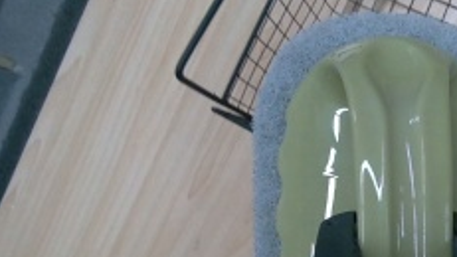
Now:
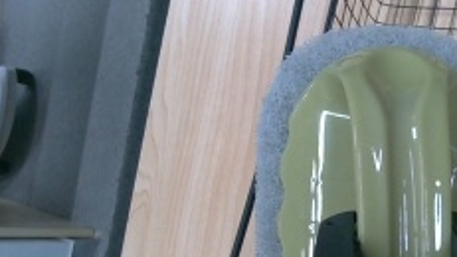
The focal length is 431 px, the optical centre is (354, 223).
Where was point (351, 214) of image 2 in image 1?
moved
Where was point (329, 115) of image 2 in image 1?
moved
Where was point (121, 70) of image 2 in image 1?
out of view
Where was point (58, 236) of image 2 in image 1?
out of view
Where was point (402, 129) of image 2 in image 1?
moved
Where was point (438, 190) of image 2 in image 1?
moved
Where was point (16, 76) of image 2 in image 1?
out of view
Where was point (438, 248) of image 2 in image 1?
moved
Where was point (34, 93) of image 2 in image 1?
out of view
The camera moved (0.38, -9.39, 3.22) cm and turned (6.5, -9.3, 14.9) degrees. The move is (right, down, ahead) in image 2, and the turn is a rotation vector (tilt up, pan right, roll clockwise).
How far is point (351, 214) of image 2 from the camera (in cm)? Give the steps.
In image 1: it moved, so can't triangulate
Estimated depth ≈ 10.2 cm
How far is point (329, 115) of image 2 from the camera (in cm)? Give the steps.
In image 1: it moved, so can't triangulate
Estimated depth ≈ 10.3 cm
